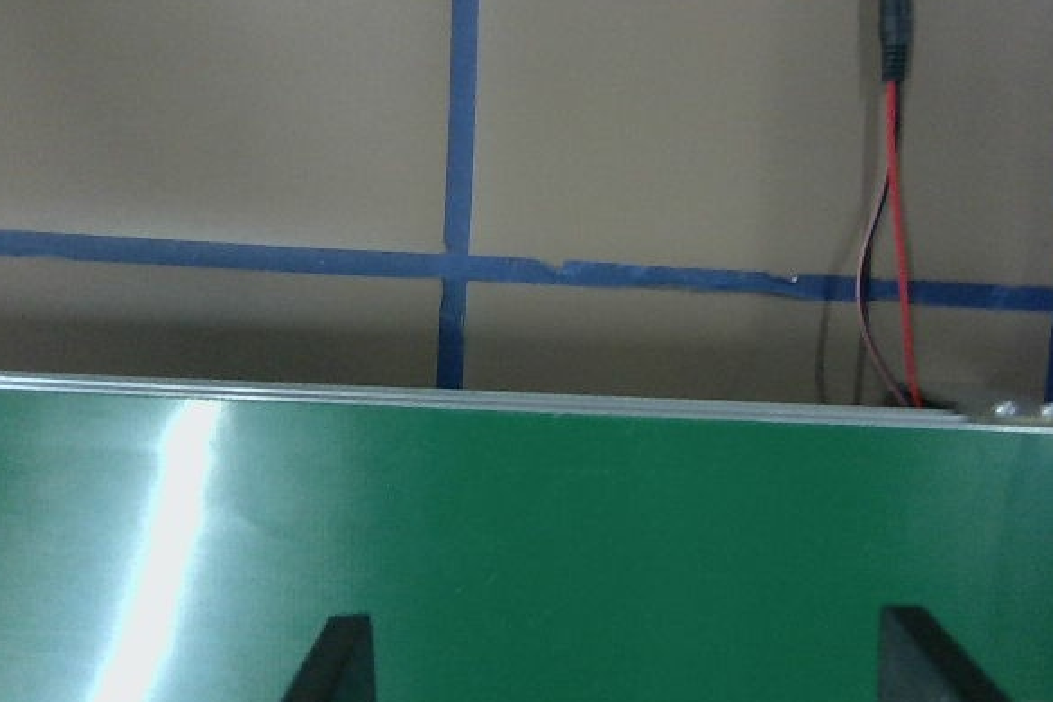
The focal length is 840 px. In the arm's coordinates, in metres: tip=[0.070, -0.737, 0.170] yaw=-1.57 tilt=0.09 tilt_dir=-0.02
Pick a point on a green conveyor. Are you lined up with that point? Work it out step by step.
Green conveyor: pixel (609, 578)
Going straight down, the gripper lands at: (597, 502)
Offset right in the picture ≈ 0.004 m
Offset up in the picture ≈ -0.024 m
Picture right, in the arm's axes = (cos(yaw), sin(yaw)) = (cos(-1.57), sin(-1.57)) = (0.001, -1.000)
Picture up, in the arm's axes = (-sin(yaw), cos(yaw)) = (1.000, 0.001)
Move = offset right · picture right + offset up · picture up = 0.004 · (0.001, -1.000) + (-0.024) · (1.000, 0.001) = (-0.024, -0.004) m
New position = tip + move = (0.070, -0.737) + (-0.024, -0.004) = (0.046, -0.741) m
Length of the move = √((-0.024)² + (-0.004)²) = 0.024 m
Lined up (within 0.02 m)? 0.024 ≥ 0.02, so no
